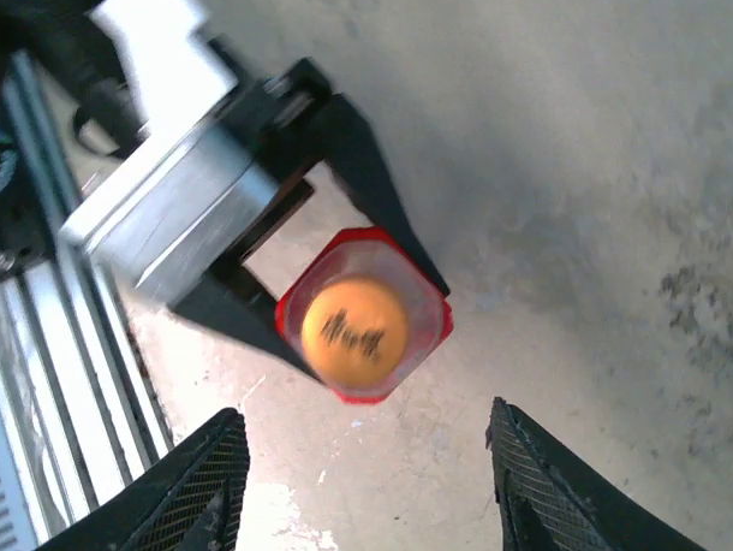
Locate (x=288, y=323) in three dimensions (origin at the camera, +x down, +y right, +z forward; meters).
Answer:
(0.017, -0.028, 0.173)

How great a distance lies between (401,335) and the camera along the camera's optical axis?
0.406 feet

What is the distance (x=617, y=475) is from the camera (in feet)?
1.08

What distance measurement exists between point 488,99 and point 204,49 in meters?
0.33

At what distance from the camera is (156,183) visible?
10.2 centimetres

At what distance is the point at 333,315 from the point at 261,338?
6.5 cm

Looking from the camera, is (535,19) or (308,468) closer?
(308,468)

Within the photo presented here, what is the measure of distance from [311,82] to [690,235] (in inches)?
13.12

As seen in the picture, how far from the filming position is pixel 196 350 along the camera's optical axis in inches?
14.11

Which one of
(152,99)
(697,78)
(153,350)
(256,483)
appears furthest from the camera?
(697,78)

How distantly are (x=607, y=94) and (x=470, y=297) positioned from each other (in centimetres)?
20.7

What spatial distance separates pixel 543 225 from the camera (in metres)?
0.37

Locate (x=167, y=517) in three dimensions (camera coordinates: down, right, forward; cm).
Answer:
(3.2, -2.6, 6.1)

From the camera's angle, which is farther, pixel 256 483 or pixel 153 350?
pixel 153 350

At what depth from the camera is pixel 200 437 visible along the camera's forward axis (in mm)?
78

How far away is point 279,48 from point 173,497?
415 millimetres

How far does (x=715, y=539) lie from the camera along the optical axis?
32.0 centimetres

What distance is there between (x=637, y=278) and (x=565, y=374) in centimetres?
9.3

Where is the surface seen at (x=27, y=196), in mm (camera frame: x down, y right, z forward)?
(-65, -282, 383)

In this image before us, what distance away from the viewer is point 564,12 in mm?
402

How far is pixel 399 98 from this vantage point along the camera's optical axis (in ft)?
1.29

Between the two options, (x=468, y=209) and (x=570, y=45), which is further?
(x=570, y=45)

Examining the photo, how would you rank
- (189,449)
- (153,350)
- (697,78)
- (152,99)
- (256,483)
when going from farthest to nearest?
(697,78) > (153,350) > (256,483) > (152,99) > (189,449)
